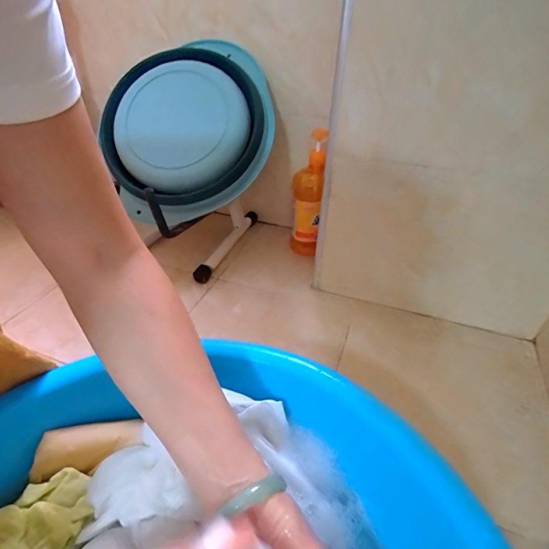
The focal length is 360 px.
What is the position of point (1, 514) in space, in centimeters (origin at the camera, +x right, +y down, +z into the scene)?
(-24.5, 21.6, 31.9)

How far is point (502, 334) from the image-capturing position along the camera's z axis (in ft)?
2.13

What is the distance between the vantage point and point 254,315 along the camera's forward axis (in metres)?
0.69

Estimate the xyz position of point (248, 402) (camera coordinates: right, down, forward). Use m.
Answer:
(-0.028, 0.137, 0.379)

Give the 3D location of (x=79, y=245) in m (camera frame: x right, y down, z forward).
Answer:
(-0.140, -0.021, 0.254)

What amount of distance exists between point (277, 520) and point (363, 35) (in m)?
0.57

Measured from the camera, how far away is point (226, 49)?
0.75 m

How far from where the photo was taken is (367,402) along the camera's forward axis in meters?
0.34

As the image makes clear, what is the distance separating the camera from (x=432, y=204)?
1.898 ft

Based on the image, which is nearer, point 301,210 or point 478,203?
point 478,203

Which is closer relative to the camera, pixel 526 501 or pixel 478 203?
pixel 526 501

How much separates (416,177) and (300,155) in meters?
0.30

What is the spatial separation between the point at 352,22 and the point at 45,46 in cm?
44.1

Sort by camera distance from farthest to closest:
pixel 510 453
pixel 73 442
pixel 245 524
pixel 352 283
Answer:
pixel 352 283 > pixel 510 453 > pixel 73 442 > pixel 245 524

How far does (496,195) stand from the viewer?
1.725 feet

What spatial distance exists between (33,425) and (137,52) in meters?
0.80

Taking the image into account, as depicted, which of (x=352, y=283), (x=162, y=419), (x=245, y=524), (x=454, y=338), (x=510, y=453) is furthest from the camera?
(x=352, y=283)

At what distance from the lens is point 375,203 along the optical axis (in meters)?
0.64

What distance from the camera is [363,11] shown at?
0.47 meters

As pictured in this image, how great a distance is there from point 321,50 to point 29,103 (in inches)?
23.91

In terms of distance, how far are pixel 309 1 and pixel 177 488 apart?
768mm

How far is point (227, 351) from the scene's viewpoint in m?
0.40

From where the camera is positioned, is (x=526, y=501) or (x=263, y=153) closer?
(x=526, y=501)
